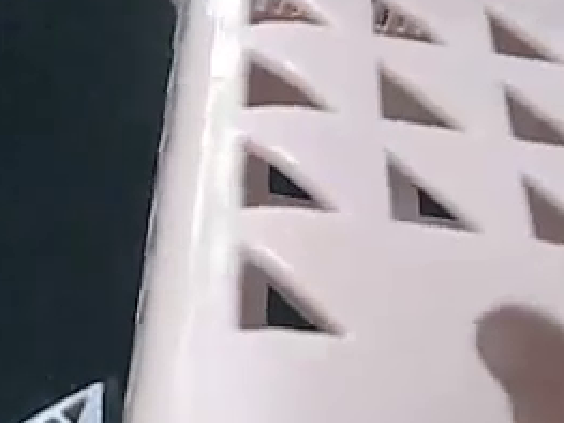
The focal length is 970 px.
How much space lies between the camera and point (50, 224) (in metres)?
0.197

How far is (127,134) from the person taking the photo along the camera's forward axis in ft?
0.711

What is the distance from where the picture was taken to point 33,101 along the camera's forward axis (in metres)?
0.217

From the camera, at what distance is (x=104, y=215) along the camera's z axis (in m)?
0.201

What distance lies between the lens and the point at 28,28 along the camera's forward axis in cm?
23.1

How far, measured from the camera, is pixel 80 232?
197 millimetres

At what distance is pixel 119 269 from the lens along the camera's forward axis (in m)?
0.194

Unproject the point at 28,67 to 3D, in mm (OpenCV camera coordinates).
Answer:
(-59, -34, 223)

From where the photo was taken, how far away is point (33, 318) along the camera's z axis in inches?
7.16
